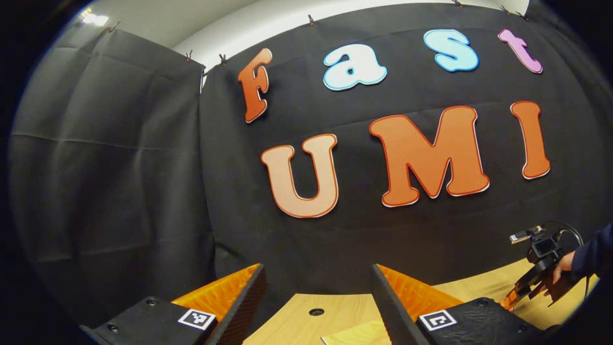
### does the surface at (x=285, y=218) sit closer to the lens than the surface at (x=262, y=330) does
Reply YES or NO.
NO

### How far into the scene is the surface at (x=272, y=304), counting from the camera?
The surface at (x=272, y=304) sits about 29.9 inches away.

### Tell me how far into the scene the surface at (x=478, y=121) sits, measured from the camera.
The surface at (x=478, y=121) sits about 19.4 inches away.

